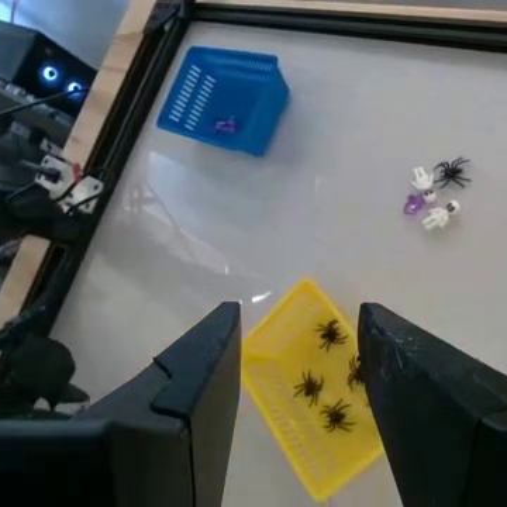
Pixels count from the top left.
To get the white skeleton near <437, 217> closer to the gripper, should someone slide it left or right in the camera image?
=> left
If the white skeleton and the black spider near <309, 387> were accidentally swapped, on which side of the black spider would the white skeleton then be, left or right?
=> left
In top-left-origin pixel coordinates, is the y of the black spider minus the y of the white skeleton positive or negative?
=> positive
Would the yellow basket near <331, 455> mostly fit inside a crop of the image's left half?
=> no
